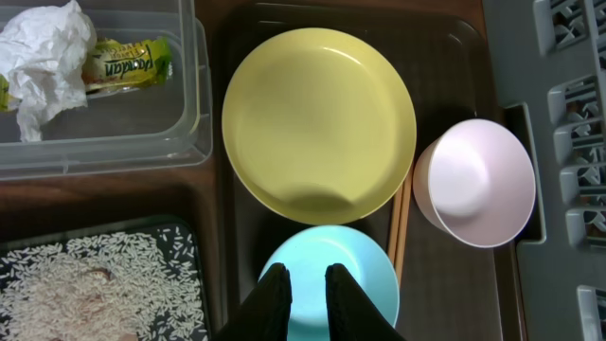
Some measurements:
Quick one: depth of the spot at pixel [359, 223] (centimeters)? Just the number. Answer: 30
So which is further, the spot at pixel [514, 86] or the spot at pixel [213, 238]? Answer: spot at pixel [514, 86]
Depth estimate for the spot at pixel [64, 193], please. (in centimeters) Just the number. Answer: 25
Estimate the distance from the camera to the spot at pixel [214, 290]. (in centimeters) Just the number. Answer: 27
Not the pixel distance, the real one: how far is the spot at pixel [214, 290] from the spot at pixel [213, 238] (centimeters)? Just the number. Answer: 5
The spot at pixel [310, 240] — depth (centimeters)? Just the number. Answer: 28
